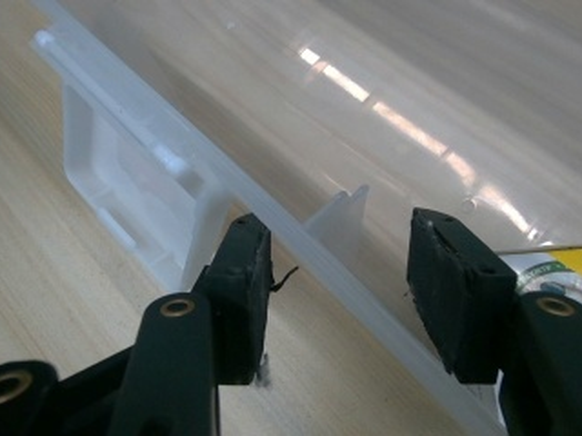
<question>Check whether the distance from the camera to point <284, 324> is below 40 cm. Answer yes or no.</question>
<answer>Yes</answer>
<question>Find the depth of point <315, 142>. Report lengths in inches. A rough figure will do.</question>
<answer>8 in, roughly.</answer>
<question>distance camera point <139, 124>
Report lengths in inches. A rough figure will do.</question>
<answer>4 in from the camera.</answer>
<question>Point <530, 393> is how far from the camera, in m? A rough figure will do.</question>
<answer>Around 0.06 m.</answer>
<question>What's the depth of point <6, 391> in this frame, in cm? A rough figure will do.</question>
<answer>Roughly 5 cm from the viewpoint.</answer>
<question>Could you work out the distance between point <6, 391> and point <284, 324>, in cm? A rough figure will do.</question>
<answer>It comes to 13 cm.</answer>
